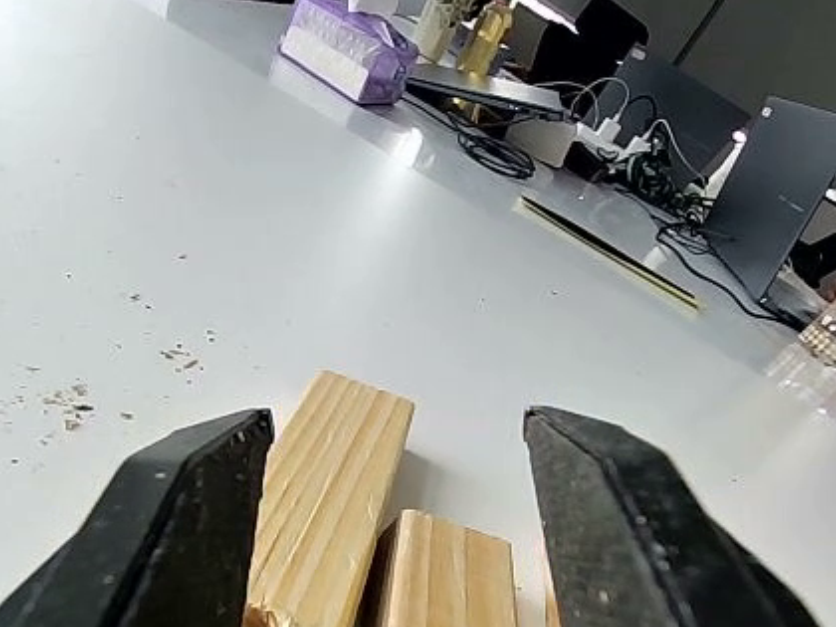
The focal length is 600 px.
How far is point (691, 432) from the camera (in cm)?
35.8
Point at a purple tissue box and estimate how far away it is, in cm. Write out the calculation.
Location: (355, 52)
Edges: (289, 27), (405, 75)
Apparent span = √((405 − 289)² + (75 − 27)²) = 126 px
Real span ≈ 12.1 cm
Depth = focal length × real span / apparent span = 600 × 12.1 / 126 = 57.6 cm
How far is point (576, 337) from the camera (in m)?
0.39
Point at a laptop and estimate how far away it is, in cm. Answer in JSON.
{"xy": [785, 186], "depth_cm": 82.7}
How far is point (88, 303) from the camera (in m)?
0.20
